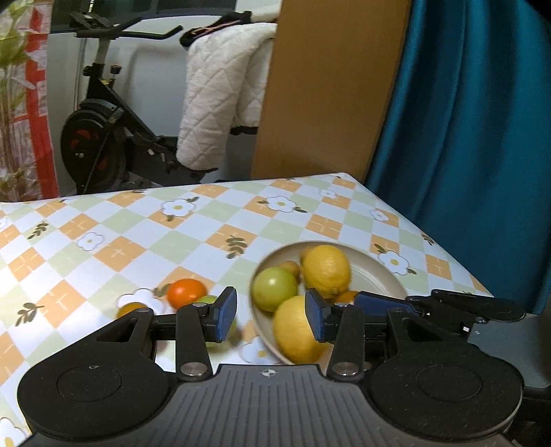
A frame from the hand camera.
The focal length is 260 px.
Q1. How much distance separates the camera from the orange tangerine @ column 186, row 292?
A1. Approx. 235 mm.

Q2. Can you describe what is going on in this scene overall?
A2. A black gripper reaches in from the bottom of the view toward a table with fruit on it, some in a round dish and some lying loose. Behind the table there is an exercise bike with a white quilted item draped near it, a brown panel and a blue curtain.

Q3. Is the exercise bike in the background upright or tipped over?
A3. Upright

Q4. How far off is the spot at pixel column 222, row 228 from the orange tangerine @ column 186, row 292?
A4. Approx. 157 mm.

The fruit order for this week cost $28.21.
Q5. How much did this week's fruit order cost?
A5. This week's fruit order cost $28.21.

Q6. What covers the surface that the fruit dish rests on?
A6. A checkered, floral-patterned tablecloth

